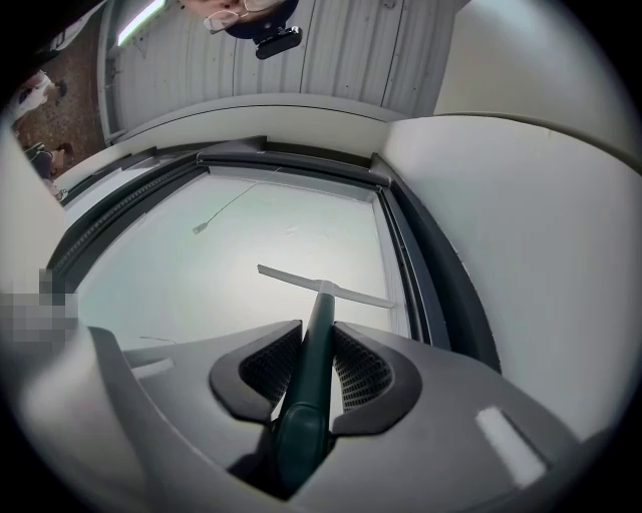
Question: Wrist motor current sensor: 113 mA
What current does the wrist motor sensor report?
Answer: 113 mA

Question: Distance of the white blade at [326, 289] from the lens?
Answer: approximately 16.1 centimeters

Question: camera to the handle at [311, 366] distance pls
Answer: approximately 8.0 centimeters

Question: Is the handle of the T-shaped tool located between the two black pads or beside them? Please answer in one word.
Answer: Between

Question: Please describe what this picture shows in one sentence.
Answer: A fisheye view shows a gripper holding a T-shaped tool with a dark green handle and a pale blade in front of a light panel with a dark frame, while part of a person wearing glasses appears upside down at the top.

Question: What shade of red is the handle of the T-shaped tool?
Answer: It is dark green, not red.

